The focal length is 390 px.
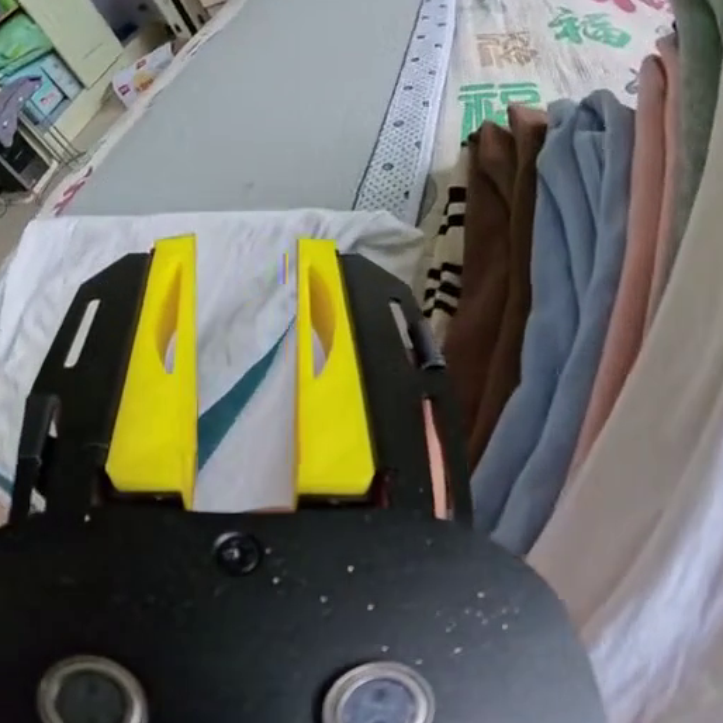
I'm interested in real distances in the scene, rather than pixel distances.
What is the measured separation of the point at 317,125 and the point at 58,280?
398 millimetres

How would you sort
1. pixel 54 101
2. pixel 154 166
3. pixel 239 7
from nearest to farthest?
pixel 154 166 → pixel 239 7 → pixel 54 101

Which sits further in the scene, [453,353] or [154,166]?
[154,166]

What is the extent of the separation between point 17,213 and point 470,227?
2.503 m

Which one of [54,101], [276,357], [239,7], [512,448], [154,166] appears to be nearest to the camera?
[512,448]

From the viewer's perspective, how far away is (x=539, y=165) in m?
0.241

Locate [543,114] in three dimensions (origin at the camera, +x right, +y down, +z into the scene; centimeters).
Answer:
(15.8, -17.7, 26.5)

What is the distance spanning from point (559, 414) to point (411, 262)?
0.181 m

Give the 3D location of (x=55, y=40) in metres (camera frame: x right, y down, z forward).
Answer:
(-1.744, -1.864, 1.296)

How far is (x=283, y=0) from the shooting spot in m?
0.637

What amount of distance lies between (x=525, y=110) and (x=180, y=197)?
387mm

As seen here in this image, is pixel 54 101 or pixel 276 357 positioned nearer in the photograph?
pixel 276 357

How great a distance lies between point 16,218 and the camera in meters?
1.540

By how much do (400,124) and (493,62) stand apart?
0.165 meters

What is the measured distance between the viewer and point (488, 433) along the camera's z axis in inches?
9.77

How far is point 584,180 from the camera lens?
214mm

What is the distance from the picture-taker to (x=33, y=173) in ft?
5.004

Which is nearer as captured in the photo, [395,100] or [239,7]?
[395,100]

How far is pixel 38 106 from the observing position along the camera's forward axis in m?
1.502

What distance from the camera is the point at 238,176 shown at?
404 mm

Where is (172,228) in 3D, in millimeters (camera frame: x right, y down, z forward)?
(-210, -145, 390)

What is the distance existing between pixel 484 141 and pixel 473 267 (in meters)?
0.106

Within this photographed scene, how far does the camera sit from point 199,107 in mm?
498
